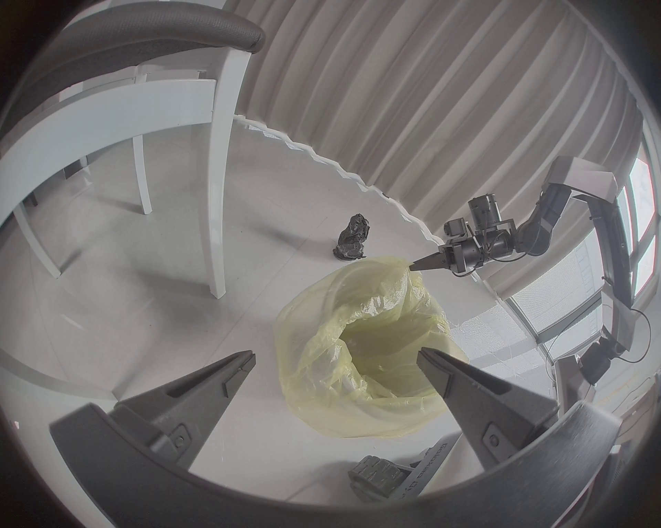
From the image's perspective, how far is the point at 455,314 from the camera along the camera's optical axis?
2.539 feet

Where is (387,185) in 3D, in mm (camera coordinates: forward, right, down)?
(1168, 403, -559)

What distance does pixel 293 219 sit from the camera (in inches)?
25.55

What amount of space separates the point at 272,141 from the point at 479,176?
138.8 cm

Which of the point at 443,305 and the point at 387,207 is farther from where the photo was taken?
the point at 387,207

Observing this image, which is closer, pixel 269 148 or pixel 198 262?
pixel 198 262

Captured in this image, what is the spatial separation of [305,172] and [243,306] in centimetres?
83.0

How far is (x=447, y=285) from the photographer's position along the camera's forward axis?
0.907 m

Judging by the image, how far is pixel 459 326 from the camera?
2.407ft

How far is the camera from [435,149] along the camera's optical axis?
911 millimetres

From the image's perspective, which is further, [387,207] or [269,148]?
[387,207]

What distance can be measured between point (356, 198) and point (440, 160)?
61.3 centimetres

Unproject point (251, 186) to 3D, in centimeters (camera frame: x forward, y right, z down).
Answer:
(66.0, -32.5, -32.2)

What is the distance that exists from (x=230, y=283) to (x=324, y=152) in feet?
3.680

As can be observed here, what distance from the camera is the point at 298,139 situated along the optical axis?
3.682 ft

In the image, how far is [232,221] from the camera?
517 mm

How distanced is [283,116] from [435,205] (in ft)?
4.197

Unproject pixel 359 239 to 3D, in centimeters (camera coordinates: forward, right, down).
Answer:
(54.6, 8.9, -7.8)

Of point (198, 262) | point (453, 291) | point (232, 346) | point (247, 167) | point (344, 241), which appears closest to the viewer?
point (232, 346)

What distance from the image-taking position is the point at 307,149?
117.3 centimetres

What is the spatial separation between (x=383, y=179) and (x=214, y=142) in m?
1.237

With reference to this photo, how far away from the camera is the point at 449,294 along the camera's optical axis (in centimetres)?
85.6

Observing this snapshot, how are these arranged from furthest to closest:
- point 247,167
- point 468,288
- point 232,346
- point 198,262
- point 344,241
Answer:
point 468,288, point 247,167, point 344,241, point 198,262, point 232,346
